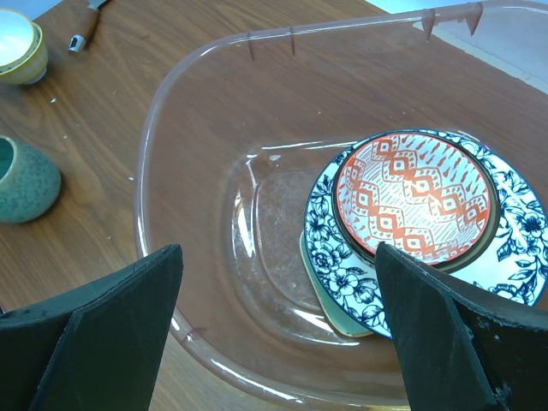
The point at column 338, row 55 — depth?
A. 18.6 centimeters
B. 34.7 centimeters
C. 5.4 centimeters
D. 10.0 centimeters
B.
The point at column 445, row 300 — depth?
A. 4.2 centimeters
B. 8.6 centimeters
B.
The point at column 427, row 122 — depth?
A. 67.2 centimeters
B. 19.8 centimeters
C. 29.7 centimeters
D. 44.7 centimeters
D.
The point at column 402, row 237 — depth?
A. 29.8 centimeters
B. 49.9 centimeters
A.
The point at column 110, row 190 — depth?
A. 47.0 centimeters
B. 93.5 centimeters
A.
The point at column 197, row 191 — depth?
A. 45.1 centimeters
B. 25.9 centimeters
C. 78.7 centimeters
A.
